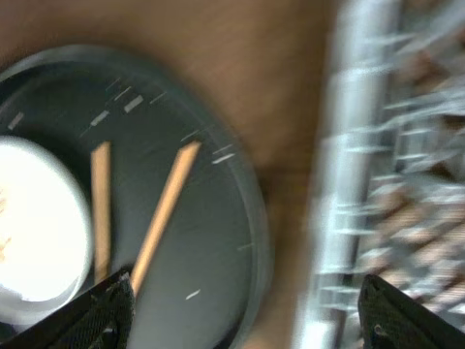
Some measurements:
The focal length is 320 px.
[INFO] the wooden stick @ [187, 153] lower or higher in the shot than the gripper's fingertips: higher
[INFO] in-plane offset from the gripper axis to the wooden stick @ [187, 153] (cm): left 5.2 / down 3.4
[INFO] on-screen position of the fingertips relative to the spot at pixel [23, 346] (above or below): above
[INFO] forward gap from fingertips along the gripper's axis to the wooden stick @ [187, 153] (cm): 20.3
